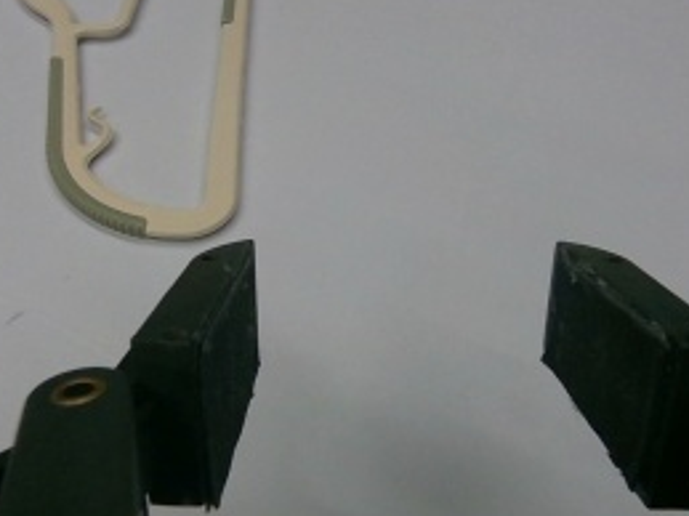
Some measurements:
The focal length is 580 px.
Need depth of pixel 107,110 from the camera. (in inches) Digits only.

9.7

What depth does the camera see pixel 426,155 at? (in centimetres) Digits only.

23.5

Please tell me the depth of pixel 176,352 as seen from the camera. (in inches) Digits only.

2.7

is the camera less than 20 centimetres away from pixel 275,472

yes

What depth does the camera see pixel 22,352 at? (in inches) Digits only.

6.6

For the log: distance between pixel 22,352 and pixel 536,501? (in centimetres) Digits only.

14.7

